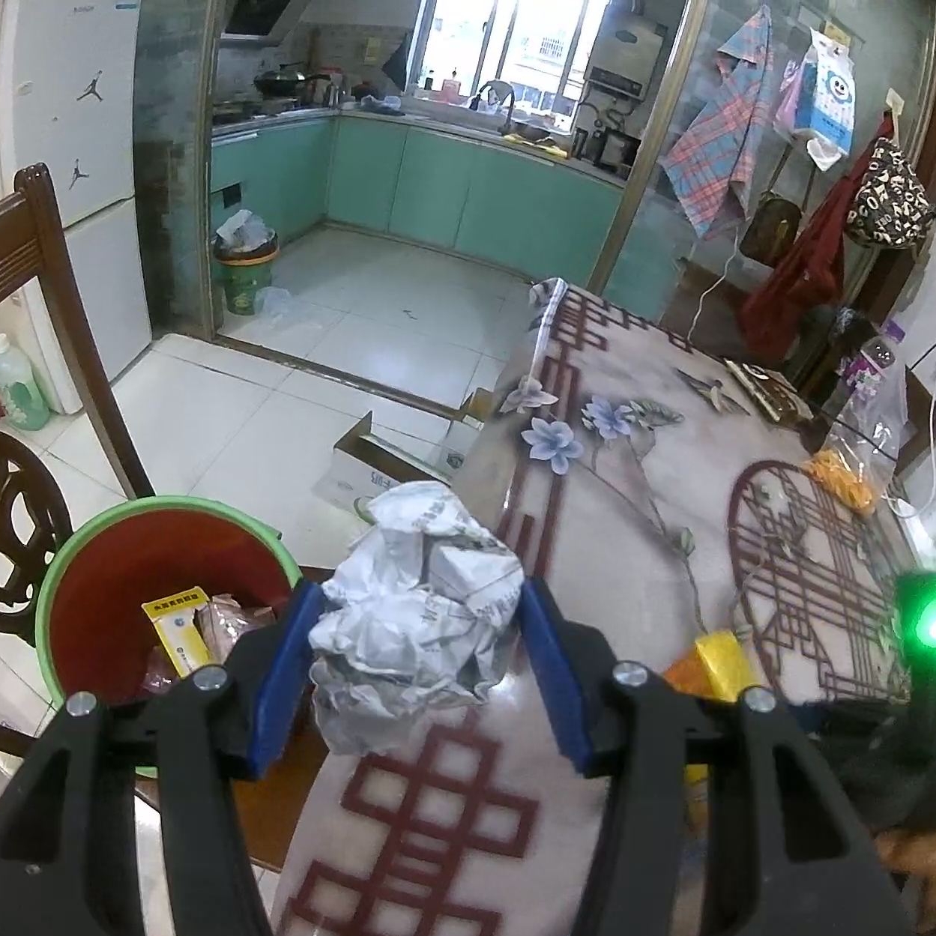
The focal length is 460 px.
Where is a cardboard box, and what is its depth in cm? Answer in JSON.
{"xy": [369, 465], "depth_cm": 107.3}
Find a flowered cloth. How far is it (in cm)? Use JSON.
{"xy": [710, 163], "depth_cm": 68.6}
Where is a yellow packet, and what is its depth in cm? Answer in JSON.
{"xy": [172, 614], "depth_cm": 39.8}
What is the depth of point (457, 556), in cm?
11.6
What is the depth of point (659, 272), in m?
1.011
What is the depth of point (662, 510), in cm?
36.9
